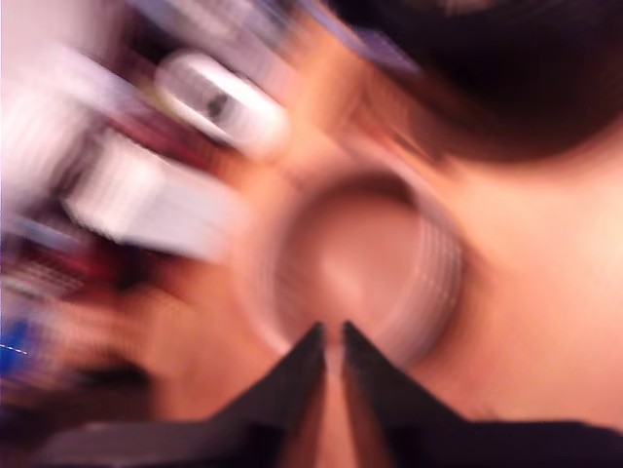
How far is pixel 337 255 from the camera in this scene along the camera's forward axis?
441 mm

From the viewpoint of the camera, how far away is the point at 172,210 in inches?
18.19

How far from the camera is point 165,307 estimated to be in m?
0.60

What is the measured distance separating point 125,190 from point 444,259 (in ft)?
0.98

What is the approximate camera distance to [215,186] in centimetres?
50.8

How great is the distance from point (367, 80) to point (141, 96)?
254 millimetres

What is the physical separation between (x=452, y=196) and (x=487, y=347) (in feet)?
0.43

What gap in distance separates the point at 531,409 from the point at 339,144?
12.00 inches

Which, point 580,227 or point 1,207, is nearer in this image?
point 580,227

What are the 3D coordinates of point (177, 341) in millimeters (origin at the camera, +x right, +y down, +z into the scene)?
(-177, 141, 570)

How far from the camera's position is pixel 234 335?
515 mm

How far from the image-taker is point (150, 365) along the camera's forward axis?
1.933 ft

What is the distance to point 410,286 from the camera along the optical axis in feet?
1.30

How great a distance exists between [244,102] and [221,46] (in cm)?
6.6

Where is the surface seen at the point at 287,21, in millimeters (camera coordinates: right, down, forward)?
(-33, -255, 536)

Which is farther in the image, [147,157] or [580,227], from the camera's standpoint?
[147,157]

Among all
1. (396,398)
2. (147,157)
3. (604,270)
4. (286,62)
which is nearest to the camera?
(396,398)

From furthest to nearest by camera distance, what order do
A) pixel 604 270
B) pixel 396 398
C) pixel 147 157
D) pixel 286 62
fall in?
pixel 286 62, pixel 147 157, pixel 604 270, pixel 396 398

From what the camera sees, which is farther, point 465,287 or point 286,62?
point 286,62

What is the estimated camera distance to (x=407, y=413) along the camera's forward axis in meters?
0.08

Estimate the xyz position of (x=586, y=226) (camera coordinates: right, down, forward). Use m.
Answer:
(0.201, -0.004, 0.328)

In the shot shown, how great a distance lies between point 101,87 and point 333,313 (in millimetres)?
329

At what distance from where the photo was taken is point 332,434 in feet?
1.36
